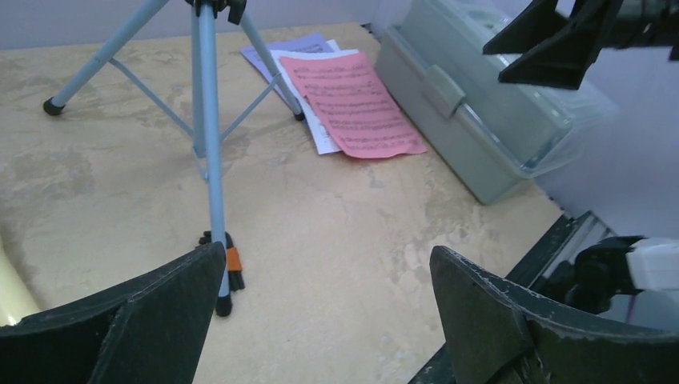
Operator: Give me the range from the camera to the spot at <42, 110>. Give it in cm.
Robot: 46.7 cm.
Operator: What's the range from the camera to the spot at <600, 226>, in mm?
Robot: 721 mm.
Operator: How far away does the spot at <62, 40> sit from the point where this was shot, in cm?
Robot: 54.5 cm.
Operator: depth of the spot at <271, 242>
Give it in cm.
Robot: 46.0 cm.
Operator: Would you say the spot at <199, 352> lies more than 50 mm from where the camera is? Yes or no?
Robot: Yes.
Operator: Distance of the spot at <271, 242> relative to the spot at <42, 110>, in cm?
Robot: 36.3 cm.
